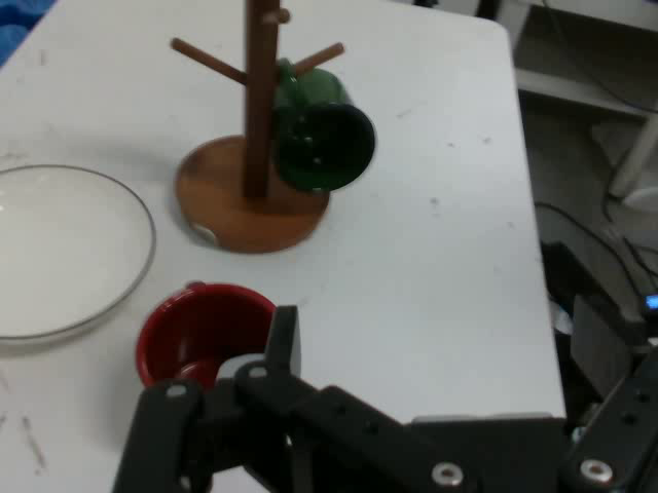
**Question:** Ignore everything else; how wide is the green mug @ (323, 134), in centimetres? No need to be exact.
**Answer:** Something like 8 centimetres.

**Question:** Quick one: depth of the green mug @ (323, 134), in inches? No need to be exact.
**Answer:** The camera is 21 inches from the green mug @ (323, 134).

